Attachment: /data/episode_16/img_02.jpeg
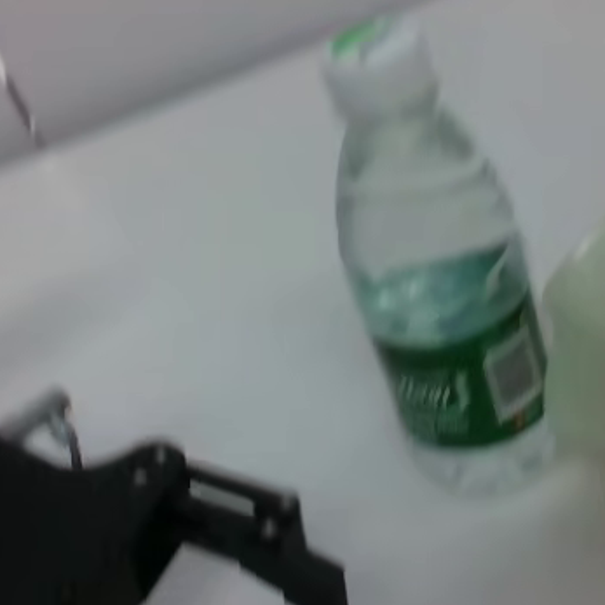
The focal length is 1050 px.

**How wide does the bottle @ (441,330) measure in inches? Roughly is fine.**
Approx. 2 inches.

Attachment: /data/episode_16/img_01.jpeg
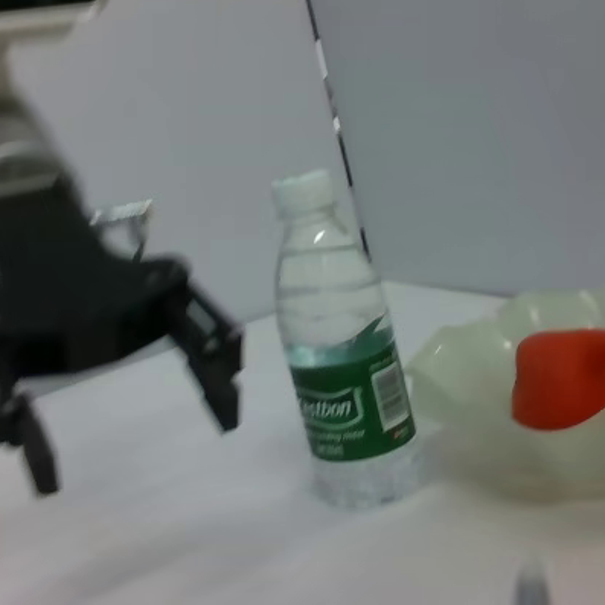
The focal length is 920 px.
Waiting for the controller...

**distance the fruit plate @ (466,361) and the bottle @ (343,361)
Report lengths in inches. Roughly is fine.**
Approx. 5 inches.

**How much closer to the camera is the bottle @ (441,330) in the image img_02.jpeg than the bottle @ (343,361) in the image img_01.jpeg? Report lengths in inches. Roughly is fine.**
5 inches.

